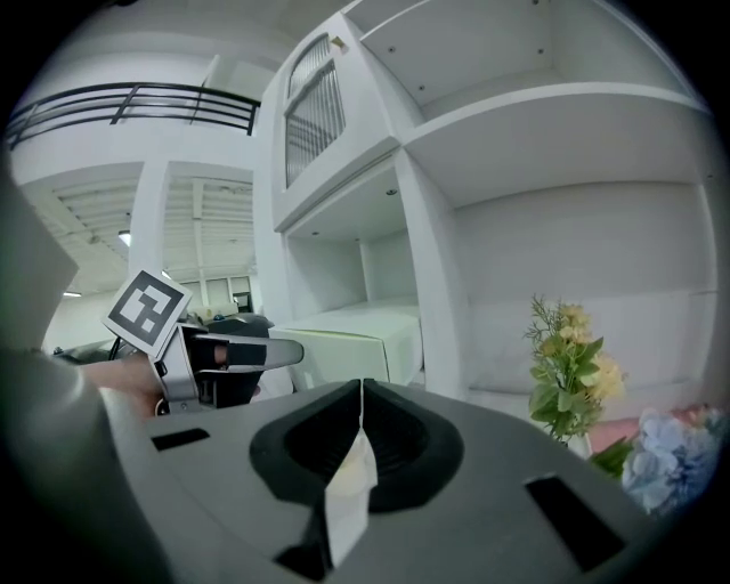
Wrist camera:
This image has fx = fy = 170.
Now determine: the point at <291, 152> or the point at <470, 161>, which is farther from the camera? -> the point at <291, 152>
Give the depth of the box at <353, 331> relative to the camera. -> approximately 15.1 centimetres
At what distance from the camera does the point at <351, 387> appear? -> approximately 9.6 centimetres
Need depth of the point at <242, 345> from the camera. -> approximately 12.3 centimetres
Estimate how far from the lens the point at <295, 236> is. -> approximately 33.4 centimetres
